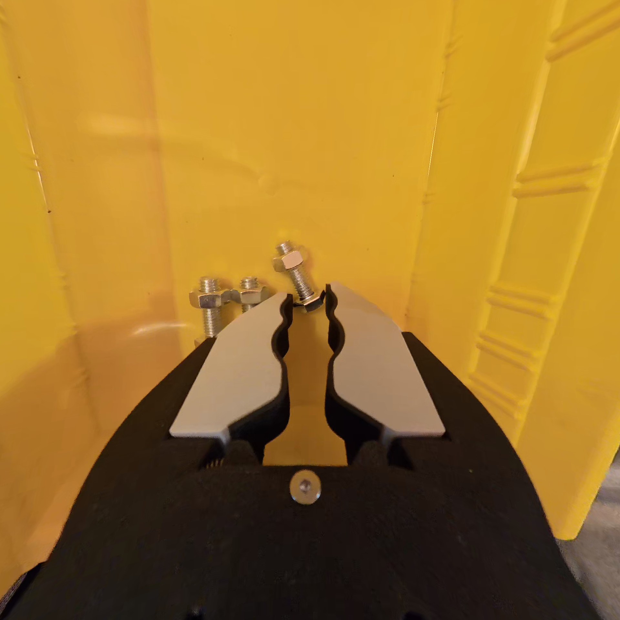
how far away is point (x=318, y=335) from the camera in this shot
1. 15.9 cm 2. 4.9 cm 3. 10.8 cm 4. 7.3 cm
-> 1. 15.9 cm
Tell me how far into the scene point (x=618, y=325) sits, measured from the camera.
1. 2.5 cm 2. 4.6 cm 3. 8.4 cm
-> 3. 8.4 cm
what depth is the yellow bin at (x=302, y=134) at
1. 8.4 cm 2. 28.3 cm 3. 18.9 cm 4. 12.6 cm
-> 4. 12.6 cm
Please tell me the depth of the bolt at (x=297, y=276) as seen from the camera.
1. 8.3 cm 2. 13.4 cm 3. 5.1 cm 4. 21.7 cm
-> 2. 13.4 cm
